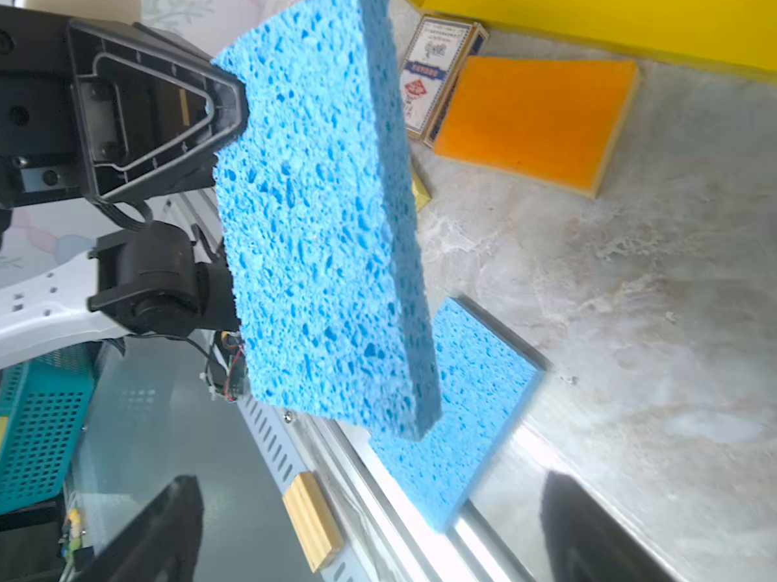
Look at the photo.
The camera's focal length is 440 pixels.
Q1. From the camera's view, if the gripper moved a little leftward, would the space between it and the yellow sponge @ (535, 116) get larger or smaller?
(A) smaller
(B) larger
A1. B

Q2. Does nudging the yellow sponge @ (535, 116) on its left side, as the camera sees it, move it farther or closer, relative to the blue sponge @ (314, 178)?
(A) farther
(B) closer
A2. A

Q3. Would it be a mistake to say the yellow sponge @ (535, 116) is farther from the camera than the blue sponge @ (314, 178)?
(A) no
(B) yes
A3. A

